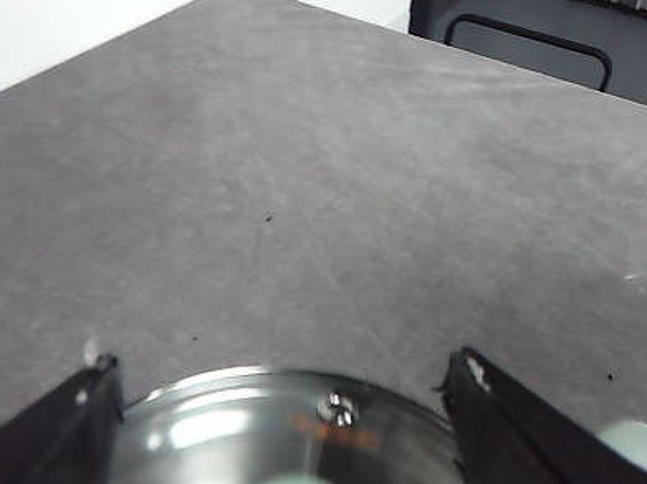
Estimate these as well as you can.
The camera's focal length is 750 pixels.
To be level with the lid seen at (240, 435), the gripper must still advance 97 mm.
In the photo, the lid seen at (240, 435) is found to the left of the gripper.
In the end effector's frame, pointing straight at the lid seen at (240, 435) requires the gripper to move down.
